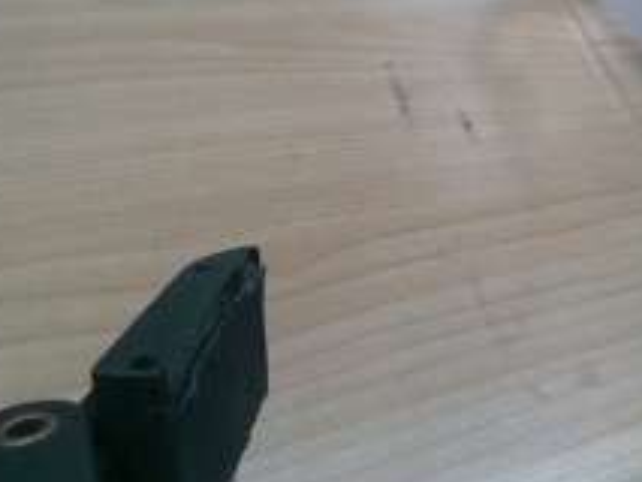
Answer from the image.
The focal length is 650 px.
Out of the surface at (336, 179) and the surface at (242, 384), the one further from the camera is the surface at (336, 179).
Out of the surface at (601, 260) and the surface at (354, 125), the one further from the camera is the surface at (354, 125).
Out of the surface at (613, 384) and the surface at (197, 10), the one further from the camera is the surface at (197, 10).
